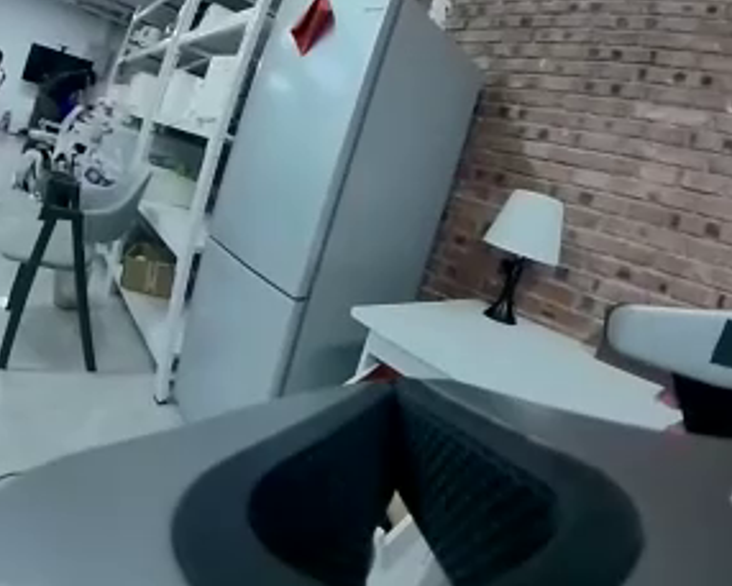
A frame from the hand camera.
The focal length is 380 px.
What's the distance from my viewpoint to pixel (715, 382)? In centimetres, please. The camera is 11.3 cm from pixel (715, 382).
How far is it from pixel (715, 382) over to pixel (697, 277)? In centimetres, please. Somewhere around 103.5 cm.
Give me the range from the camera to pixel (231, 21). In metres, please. Pixel (231, 21) sits about 1.174 m away.
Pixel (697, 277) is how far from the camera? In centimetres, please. The depth is 82.9 cm.
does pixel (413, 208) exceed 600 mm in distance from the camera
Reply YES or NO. YES
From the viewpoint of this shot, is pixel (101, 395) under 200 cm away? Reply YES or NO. YES
